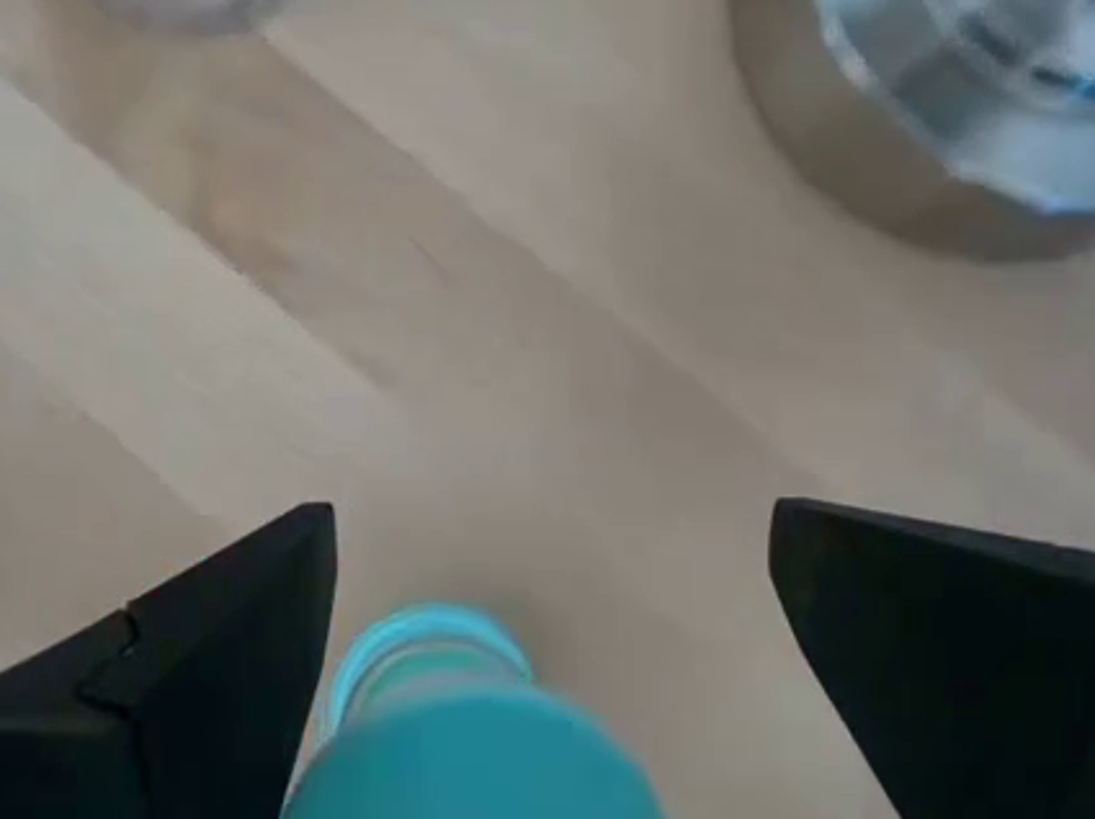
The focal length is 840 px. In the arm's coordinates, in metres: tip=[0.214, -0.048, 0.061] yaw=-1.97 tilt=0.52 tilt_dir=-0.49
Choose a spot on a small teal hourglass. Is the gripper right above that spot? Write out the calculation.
Small teal hourglass: at (434, 709)
Where the gripper would land: (515, 535)
Gap right in the image ≈ -0.018 m
Gap up in the image ≈ -0.017 m
Image right, in the arm's axes = (cos(yaw), sin(yaw)) = (cos(-1.97), sin(-1.97)) = (-0.389, -0.921)
Image up, in the arm's axes = (-sin(yaw), cos(yaw)) = (0.921, -0.389)
Move = gap right × image right + gap up × image up = -0.018 × (-0.389, -0.921) + (-0.017) × (0.921, -0.389) = (-0.009, 0.023) m
New position = tip + move = (0.214, -0.048) + (-0.009, 0.023) = (0.205, -0.025) m
Distance to move = √((-0.009)² + 0.023²) = 0.025 m
Lined up (within 0.02 m)? 0.025 ≥ 0.02, so no
